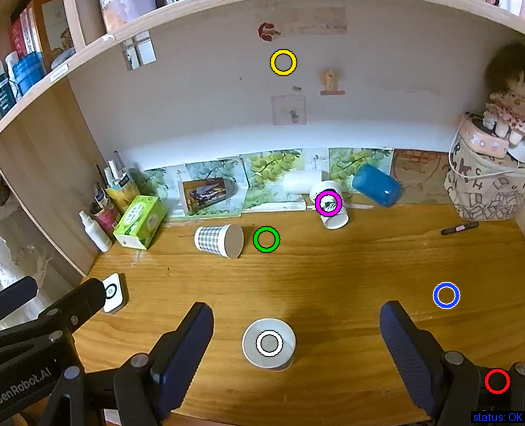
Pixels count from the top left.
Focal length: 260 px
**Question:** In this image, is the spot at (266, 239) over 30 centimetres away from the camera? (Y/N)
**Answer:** Y

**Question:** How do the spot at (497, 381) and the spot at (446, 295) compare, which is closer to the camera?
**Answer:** the spot at (497, 381)

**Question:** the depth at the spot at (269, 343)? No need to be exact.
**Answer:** 34 centimetres

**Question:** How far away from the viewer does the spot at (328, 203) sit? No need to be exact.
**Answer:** 52 centimetres

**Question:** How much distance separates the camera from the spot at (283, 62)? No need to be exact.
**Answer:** 46 centimetres

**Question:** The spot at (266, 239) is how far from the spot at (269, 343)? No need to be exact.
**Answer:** 25 centimetres

